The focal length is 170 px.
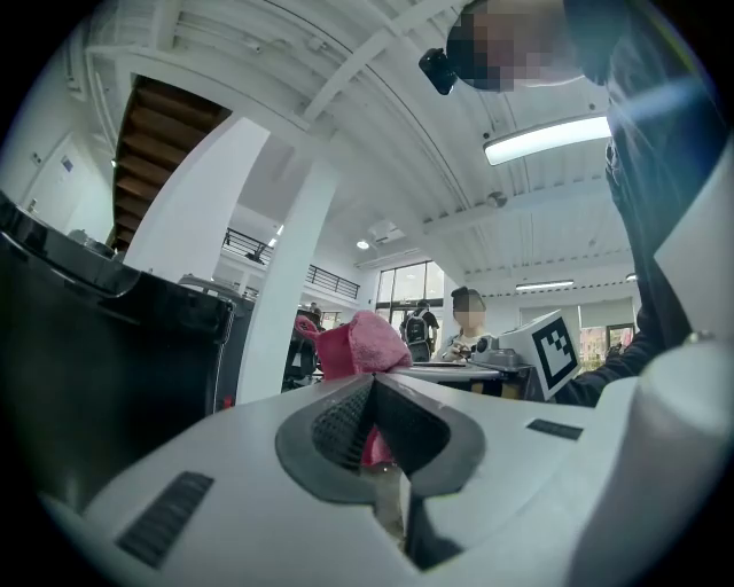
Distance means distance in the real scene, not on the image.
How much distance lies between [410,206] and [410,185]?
0.299 m

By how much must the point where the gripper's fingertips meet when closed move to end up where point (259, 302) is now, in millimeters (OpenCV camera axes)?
(-609, 23, 740)

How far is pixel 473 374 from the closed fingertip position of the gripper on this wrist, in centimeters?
8.9

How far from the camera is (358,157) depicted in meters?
1.468

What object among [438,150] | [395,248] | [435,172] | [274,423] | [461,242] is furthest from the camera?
[395,248]

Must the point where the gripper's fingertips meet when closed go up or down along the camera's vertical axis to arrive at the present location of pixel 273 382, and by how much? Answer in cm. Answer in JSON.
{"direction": "down", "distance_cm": 47.6}

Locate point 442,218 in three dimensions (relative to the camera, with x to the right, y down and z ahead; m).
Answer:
(0.962, -0.938, 2.144)

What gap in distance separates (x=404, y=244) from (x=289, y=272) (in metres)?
5.922

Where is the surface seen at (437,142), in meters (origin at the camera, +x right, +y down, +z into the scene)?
(0.616, -1.338, 1.258)

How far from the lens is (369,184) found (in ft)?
5.341

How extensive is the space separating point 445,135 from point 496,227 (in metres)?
1.521

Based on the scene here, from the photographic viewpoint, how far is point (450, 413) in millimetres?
62

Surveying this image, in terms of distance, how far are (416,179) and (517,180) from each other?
1.112 metres

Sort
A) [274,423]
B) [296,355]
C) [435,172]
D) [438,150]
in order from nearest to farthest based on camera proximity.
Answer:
[274,423] < [438,150] < [435,172] < [296,355]

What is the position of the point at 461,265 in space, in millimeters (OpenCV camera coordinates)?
(1846, -460, 3267)

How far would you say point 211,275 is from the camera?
345.9 cm

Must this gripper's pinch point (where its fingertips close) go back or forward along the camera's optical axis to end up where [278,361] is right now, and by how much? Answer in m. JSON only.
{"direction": "forward", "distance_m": 0.753}

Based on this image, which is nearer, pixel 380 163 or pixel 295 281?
pixel 295 281

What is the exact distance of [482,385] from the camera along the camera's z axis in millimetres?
127

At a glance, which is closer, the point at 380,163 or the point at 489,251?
the point at 380,163

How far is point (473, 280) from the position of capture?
3.421 metres

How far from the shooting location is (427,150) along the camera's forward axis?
4.465 feet

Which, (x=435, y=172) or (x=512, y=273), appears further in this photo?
(x=512, y=273)

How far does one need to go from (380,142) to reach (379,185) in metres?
0.435

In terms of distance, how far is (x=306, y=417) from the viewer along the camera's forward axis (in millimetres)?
63

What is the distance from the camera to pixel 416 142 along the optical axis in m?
1.308

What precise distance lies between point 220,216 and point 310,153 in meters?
2.012
